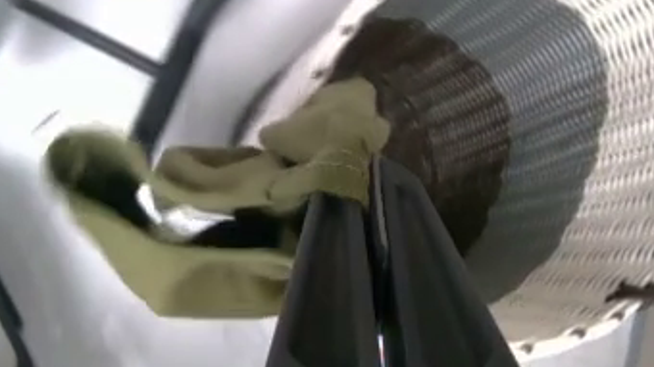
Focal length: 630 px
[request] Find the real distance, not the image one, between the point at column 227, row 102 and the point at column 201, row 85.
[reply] About 4.2 centimeters apart.
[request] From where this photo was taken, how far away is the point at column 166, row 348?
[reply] About 79.0 centimeters from the camera.
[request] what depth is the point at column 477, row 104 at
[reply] Somewhere near 85.7 centimeters.
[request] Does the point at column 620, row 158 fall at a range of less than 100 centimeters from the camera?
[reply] yes
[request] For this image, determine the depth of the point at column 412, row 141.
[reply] Roughly 91.8 centimeters.
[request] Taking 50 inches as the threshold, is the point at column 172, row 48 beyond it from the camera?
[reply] no
